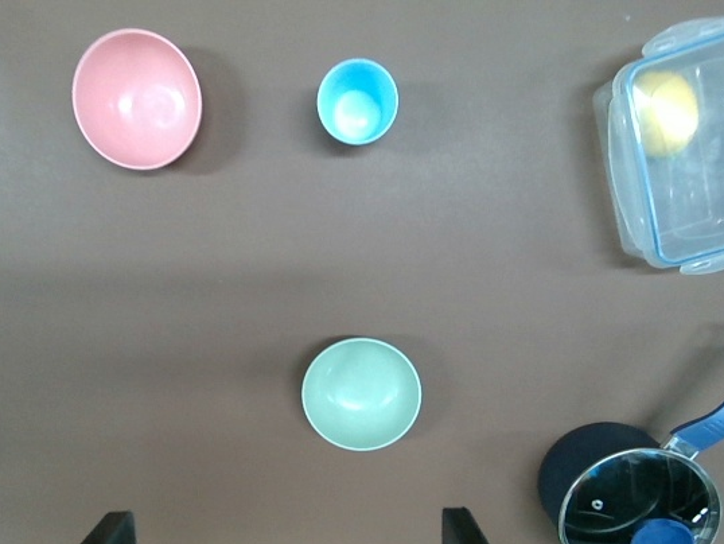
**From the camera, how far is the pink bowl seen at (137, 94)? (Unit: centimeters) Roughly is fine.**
57 centimeters

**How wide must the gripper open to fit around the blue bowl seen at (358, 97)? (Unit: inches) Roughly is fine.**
3 inches

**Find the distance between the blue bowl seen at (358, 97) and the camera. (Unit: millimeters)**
560 millimeters

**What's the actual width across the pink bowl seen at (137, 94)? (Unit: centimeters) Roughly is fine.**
14 centimeters

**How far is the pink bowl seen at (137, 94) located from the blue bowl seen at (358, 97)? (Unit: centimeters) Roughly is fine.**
24 centimeters

